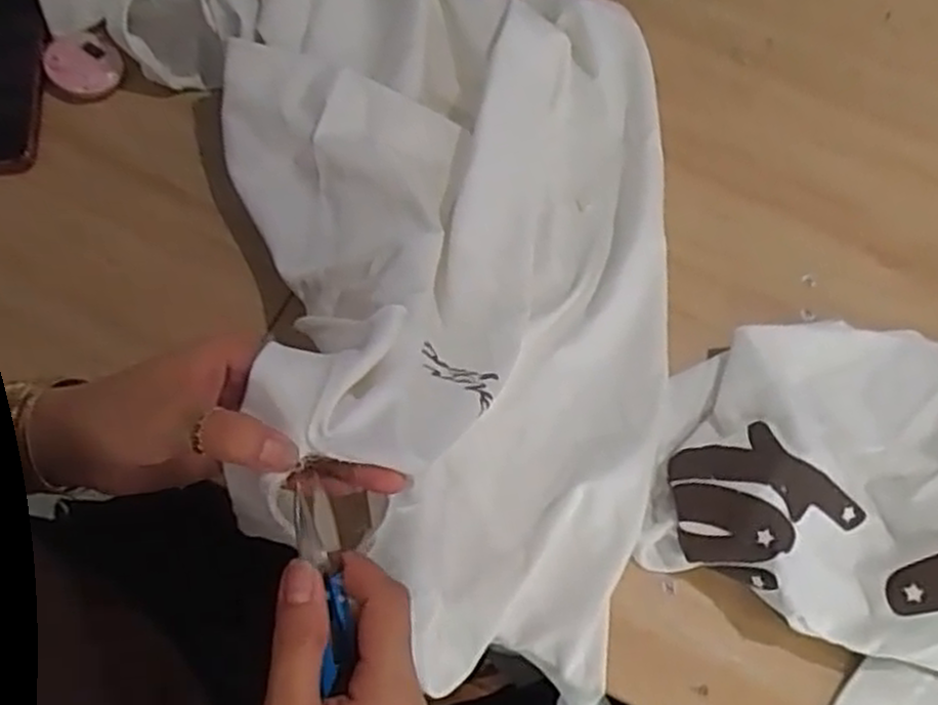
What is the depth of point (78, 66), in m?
0.597
